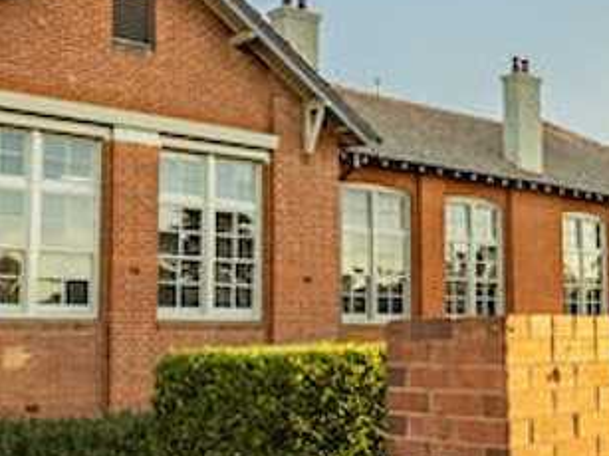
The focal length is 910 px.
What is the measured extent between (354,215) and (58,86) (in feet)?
21.0

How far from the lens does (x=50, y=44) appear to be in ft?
41.5

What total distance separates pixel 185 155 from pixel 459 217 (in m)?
7.08

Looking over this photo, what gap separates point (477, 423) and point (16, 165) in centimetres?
1015

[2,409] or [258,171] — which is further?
[258,171]

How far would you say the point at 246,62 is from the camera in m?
14.3

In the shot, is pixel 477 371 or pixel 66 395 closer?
pixel 477 371

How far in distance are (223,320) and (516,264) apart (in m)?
7.84

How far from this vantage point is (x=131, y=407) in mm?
12492

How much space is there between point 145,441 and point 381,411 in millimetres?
2499

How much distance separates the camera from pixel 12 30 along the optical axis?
1241cm

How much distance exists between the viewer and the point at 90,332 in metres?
12.6

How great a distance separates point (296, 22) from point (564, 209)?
7452 millimetres

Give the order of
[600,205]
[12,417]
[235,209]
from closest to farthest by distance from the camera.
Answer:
[12,417] → [235,209] → [600,205]

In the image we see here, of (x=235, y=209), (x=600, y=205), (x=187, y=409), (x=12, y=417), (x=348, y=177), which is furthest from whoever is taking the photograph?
(x=600, y=205)

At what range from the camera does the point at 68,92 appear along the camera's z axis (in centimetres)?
1267

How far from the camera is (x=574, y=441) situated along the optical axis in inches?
135

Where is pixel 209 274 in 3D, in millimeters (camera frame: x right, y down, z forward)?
(-1347, 701, 13564)

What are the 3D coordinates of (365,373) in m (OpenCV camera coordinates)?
(0.37, 0.85, 5.27)

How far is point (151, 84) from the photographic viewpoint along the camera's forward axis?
43.8 feet

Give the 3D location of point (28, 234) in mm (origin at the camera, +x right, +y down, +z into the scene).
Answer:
(-3495, 119, 12289)

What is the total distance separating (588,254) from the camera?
823 inches
